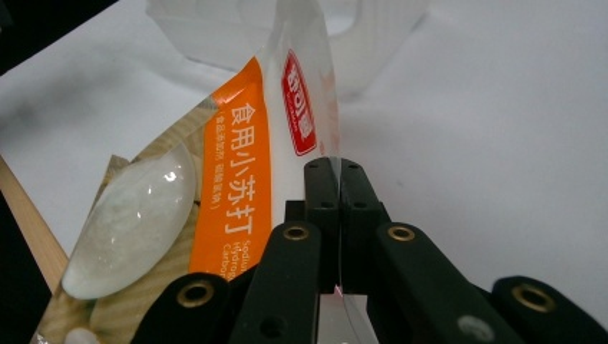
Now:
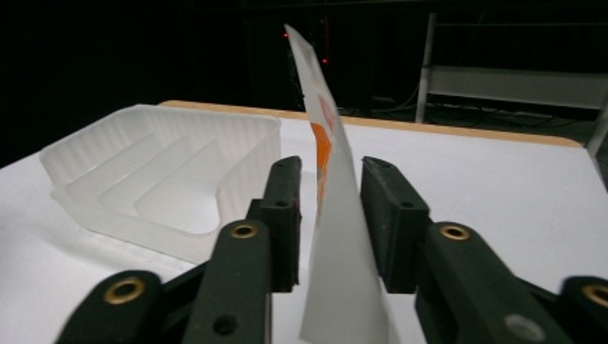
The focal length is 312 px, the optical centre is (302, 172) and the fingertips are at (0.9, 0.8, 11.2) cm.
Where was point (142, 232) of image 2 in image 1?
[247, 47]
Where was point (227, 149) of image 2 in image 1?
out of view
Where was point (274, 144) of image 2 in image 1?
out of view
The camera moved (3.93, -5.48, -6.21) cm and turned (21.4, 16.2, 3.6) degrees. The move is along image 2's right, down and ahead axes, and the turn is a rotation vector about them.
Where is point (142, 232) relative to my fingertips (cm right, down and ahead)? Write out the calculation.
Match in image 1: (247, 47)
Lens distortion: small
Corrected for the turn = (247, 47) rotated by (-21.4, -16.2, -3.6) degrees = (151, 171)
Disparity in y = 171 − 232 = -61 px
Pixels from centre = 171 − 172 = -1 px
Depth = (focal length × move down − pixels from centre × move ahead) / disparity = (312 × (-5.48) − (-1) × (-6.21)) / (-61) = (-1709.76 − 6.21) / (-61) = -1715.97 / (-61) = 28.1 cm
Right of the camera ≈ -14.5 cm
Down from the camera ≈ 5.5 cm
From the fingertips = (right, down, depth) − fingertips = (-14.5, 5.5, 28.1) − (0.9, 0.8, 11.2) = (-15.4, 4.7, 16.9) cm
Between the fingers? no
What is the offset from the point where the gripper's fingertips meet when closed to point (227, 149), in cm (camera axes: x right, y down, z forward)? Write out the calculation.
Match in image 1: out of view, so can't triangulate
Depth ≈ 36.2 cm
Right of the camera = (x − centre x) × depth / focal length = (227 − 302) × 36.2 / 312 = -8.7 cm
Down from the camera = (y − centre y) × depth / focal length = (149 − 172) × 36.2 / 312 = -2.7 cm
From the fingertips = (right, down, depth) − fingertips = (-8.7, -2.7, 36.2) − (0.9, 0.8, 11.2) = (-9.6, -3.5, 25.0) cm
Between the fingers? no
